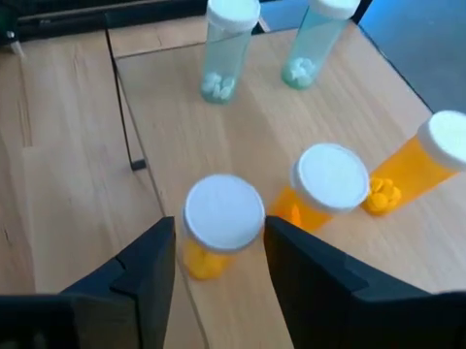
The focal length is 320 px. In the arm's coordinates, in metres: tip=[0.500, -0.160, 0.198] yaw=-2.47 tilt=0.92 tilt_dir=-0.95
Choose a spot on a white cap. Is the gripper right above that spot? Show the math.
White cap: at (224, 209)
Where the gripper would land: (225, 228)
Offset right in the image: about -0.002 m
Offset up in the image: about 0.003 m
Image right, in the arm's axes = (cos(yaw), sin(yaw)) = (cos(-2.47), sin(-2.47)) = (-0.783, -0.622)
Image up, in the arm's axes = (-sin(yaw), cos(yaw)) = (0.622, -0.783)
Move = offset right * image right + offset up * image up = -0.002 * (-0.783, -0.622) + 0.003 * (0.622, -0.783) = (0.003, -0.001) m
New position = tip + move = (0.500, -0.160) + (0.003, -0.001) = (0.503, -0.161) m
Distance to move = sqrt(0.003^2 + (-0.001)^2) = 0.003 m
Lined up (within 0.02 m)? 0.003 < 0.02, so yes
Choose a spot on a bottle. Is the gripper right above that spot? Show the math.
Bottle: at (328, 15)
Where the gripper would land: (225, 228)
Offset right in the image: about 0.060 m
Offset up in the image: about 0.121 m
Image right, in the arm's axes = (cos(yaw), sin(yaw)) = (cos(-2.47), sin(-2.47)) = (-0.783, -0.622)
Image up, in the arm's axes = (-sin(yaw), cos(yaw)) = (0.622, -0.783)
Move = offset right * image right + offset up * image up = 0.060 * (-0.783, -0.622) + 0.121 * (0.622, -0.783) = (0.028, -0.132) m
New position = tip + move = (0.500, -0.160) + (0.028, -0.132) = (0.528, -0.292) m
Distance to move = sqrt(0.028^2 + (-0.132)^2) = 0.135 m
Lined up (within 0.02 m)? 0.135 >= 0.02, so no
